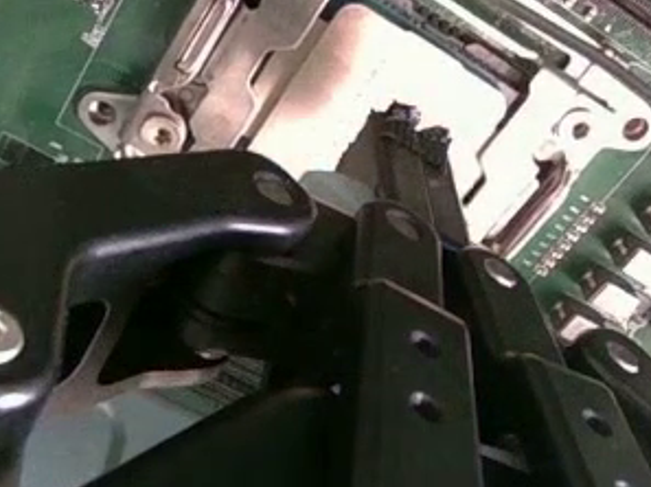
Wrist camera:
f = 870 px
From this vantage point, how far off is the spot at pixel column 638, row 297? 19.4 cm
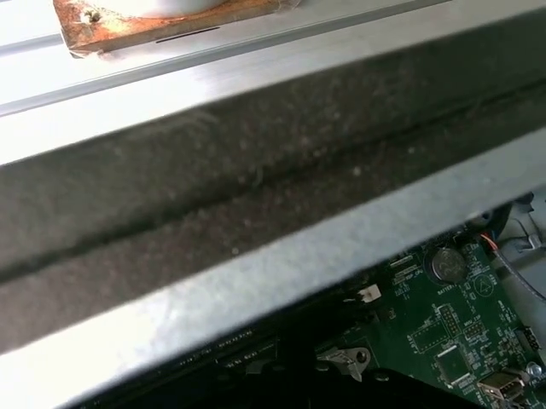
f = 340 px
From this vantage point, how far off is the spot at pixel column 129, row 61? 21.5 cm
